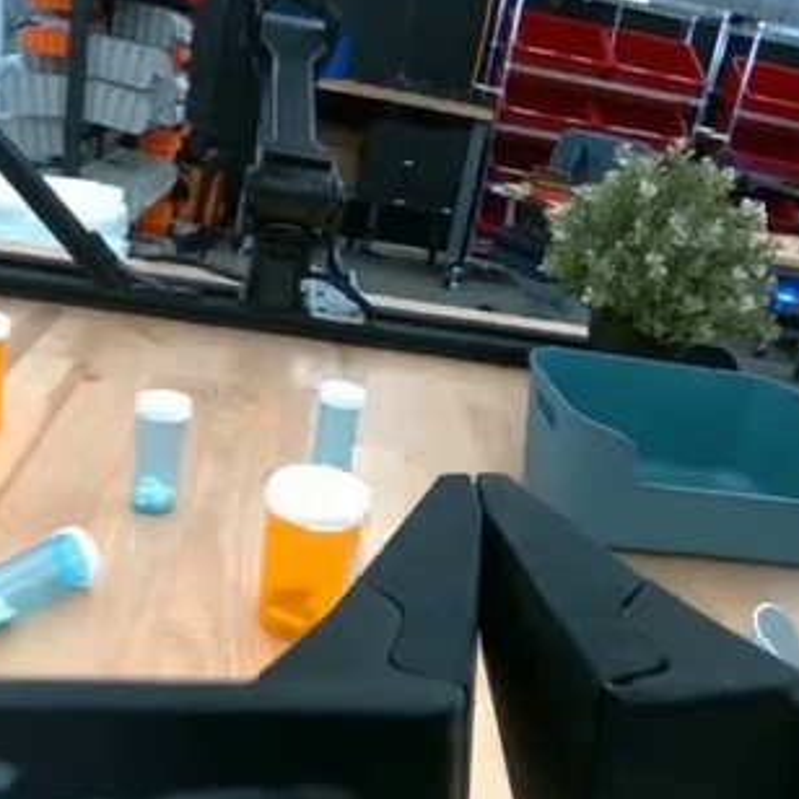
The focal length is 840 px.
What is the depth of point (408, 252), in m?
4.266
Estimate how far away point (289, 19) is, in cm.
83.6
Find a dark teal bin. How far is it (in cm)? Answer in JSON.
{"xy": [691, 460], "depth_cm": 60.6}
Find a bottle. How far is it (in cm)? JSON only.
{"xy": [53, 569], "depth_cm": 35.3}
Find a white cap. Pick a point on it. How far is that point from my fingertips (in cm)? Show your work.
Where the fingertips would meet: pixel (467, 505), depth ~ 10.9 cm
White cap: pixel (317, 496), depth ~ 35.6 cm
Forward = object depth - fingertip depth = 35.6 - 10.9 = 24.7 cm
Right of the fingertips ~ -3.9 cm
Down from the fingertips ~ 3.8 cm
Distance = sqrt(forward**2 + right**2 + down**2) = sqrt(24.7**2 + (-3.9)**2 + 3.8**2) = 25.3 cm
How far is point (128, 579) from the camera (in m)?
0.385
